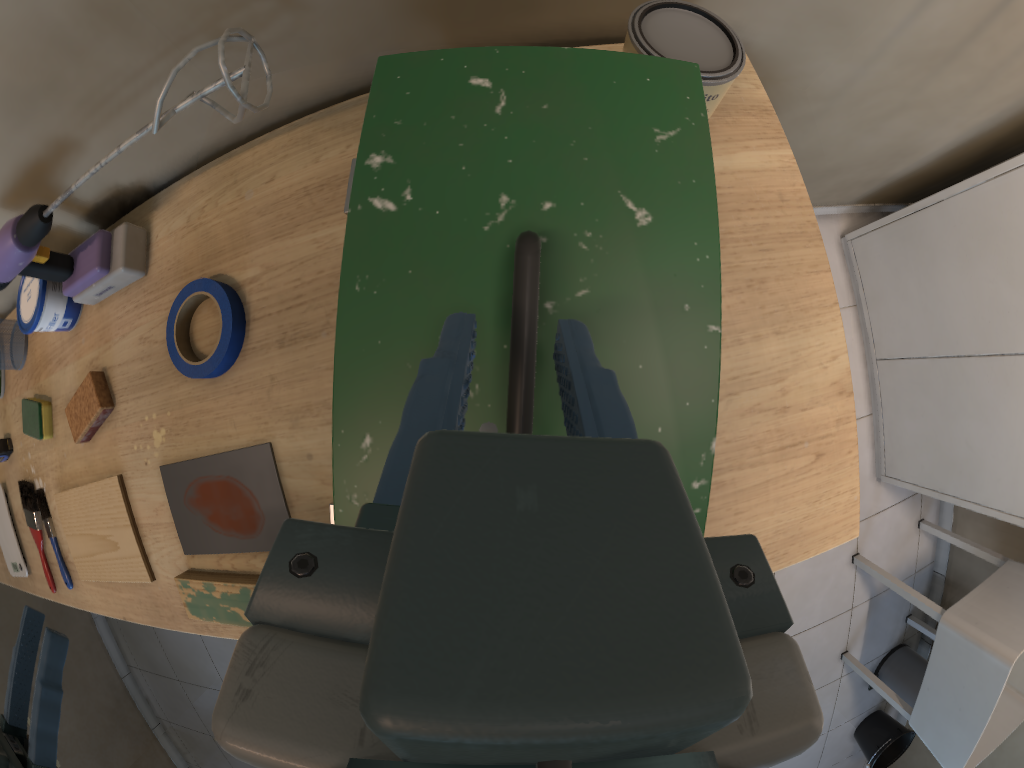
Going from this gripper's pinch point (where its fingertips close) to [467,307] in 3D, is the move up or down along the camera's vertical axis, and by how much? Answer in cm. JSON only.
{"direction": "up", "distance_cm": 2.0}

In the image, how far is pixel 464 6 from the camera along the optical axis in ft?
1.018

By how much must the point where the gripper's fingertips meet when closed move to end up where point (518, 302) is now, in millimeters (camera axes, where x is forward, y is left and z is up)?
(16, -1, 16)

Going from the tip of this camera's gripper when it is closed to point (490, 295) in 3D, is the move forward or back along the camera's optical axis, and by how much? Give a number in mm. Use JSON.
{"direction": "forward", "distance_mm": 49}

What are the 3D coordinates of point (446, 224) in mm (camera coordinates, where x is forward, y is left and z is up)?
(218, 35, 84)

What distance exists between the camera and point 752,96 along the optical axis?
0.372 meters

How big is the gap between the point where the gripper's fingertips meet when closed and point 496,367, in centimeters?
5.2

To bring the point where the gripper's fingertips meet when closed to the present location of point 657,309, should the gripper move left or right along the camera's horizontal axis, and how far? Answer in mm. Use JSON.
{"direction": "right", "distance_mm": 73}

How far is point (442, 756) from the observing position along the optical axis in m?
0.026

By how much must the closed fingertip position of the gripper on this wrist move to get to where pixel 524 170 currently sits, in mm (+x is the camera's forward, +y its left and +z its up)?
(47, -5, 96)

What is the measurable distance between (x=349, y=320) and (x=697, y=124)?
230 millimetres

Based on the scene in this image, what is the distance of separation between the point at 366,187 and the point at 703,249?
18.9 cm

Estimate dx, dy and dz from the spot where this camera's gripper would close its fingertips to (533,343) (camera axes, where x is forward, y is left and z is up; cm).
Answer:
(1.7, -0.8, -0.2)

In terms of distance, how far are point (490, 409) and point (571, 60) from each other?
8.44 inches

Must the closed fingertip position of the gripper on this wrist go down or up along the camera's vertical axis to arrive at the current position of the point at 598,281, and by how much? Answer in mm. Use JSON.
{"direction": "up", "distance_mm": 33}

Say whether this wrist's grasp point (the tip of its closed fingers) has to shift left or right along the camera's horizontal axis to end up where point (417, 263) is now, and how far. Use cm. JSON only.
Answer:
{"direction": "left", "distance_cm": 5.1}

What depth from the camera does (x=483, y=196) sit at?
0.216 metres

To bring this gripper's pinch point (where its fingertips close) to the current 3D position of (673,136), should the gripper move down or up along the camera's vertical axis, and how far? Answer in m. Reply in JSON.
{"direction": "up", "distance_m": 0.123}

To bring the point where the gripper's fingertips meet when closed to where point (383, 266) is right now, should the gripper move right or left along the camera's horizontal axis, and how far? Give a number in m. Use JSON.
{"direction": "left", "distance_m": 0.070}

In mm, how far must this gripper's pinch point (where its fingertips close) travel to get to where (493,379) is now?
54
